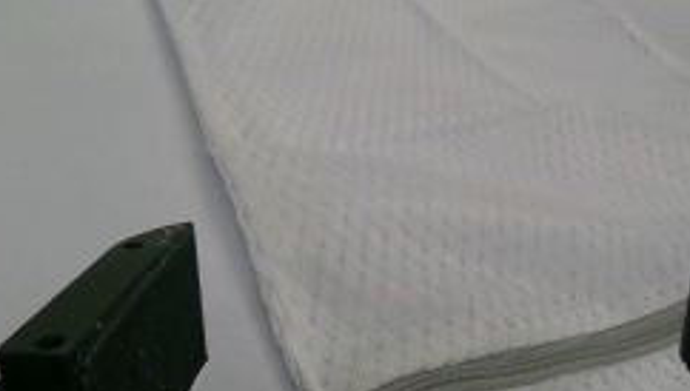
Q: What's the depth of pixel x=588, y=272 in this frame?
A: ~0.219 m
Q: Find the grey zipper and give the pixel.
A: x=617, y=335
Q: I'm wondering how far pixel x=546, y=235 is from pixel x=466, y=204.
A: ~0.033 m
